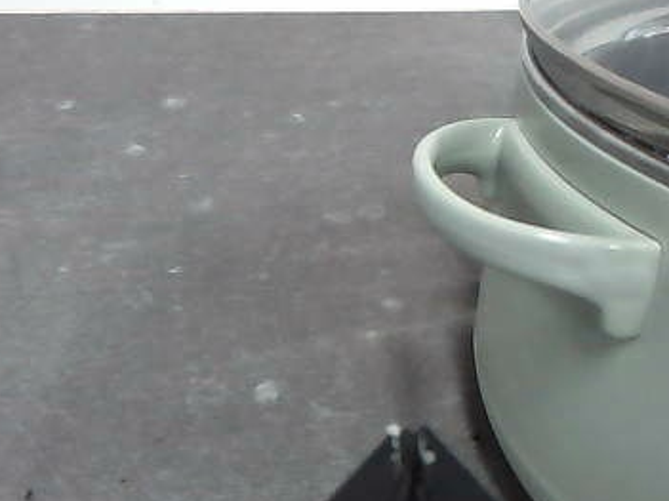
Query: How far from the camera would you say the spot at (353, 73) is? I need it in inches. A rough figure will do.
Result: Roughly 24 in from the viewpoint.
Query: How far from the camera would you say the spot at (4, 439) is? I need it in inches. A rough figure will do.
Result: Roughly 12 in from the viewpoint.
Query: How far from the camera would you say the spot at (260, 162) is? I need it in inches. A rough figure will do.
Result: Roughly 19 in from the viewpoint.
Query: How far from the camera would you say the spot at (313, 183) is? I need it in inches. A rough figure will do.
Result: Roughly 19 in from the viewpoint.
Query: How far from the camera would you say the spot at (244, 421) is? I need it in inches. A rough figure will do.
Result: Roughly 12 in from the viewpoint.
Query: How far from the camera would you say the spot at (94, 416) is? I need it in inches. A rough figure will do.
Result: Roughly 12 in from the viewpoint.
